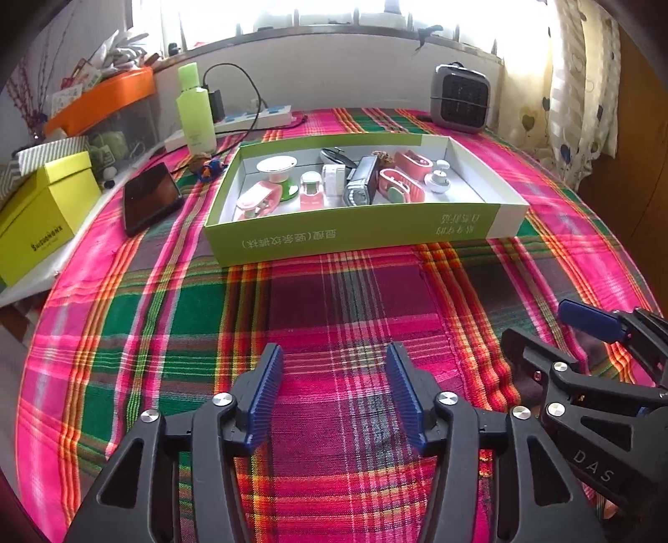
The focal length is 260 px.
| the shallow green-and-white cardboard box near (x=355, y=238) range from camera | 6.4 inches |
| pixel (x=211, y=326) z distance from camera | 5.5 inches |
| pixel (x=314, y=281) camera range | 6.2 inches |
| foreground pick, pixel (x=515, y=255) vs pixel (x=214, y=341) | pixel (x=214, y=341) |
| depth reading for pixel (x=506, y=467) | 1.8 inches |
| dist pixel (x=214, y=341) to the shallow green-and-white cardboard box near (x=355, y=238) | 4.2 inches |
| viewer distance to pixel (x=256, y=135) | 14.2 inches |
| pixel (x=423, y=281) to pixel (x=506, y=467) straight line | 4.8 inches |
